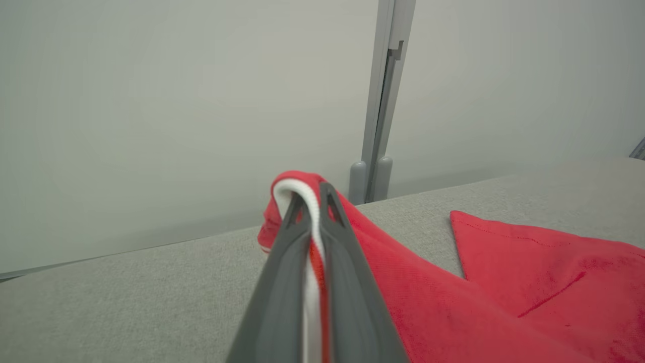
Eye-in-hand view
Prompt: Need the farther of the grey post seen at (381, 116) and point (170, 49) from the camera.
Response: the grey post seen at (381, 116)

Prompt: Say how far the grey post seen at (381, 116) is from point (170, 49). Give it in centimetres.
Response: approx. 42.3 cm

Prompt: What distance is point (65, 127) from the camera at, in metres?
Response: approx. 0.418 m

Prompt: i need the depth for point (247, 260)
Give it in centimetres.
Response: approx. 27.2 cm

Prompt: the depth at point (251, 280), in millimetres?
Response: approx. 250 mm

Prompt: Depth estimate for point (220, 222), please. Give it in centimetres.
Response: approx. 63.7 cm

